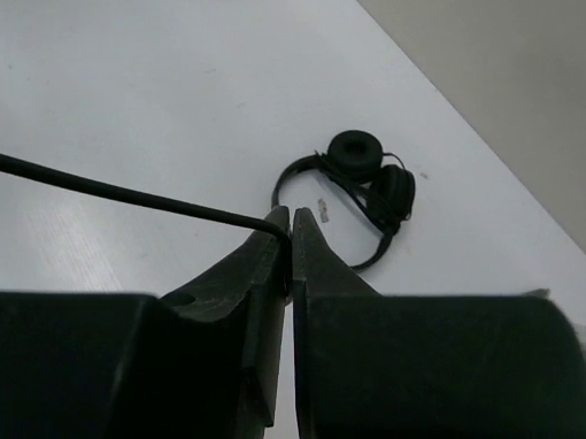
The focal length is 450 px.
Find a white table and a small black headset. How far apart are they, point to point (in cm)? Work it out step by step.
White table: at (138, 60), depth ≈ 56.9 cm
Small black headset: at (362, 189), depth ≈ 53.0 cm
Difference across the image ≈ 32.1 cm
Depth difference = 56.9 - 53.0 = 3.9 cm
Straight-line distance = sqrt(difference across the image^2 + depth difference^2) = sqrt(32.1^2 + 3.9^2) = 32.3 cm
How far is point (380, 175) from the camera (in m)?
0.54
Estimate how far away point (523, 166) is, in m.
0.66
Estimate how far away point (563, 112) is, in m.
0.58
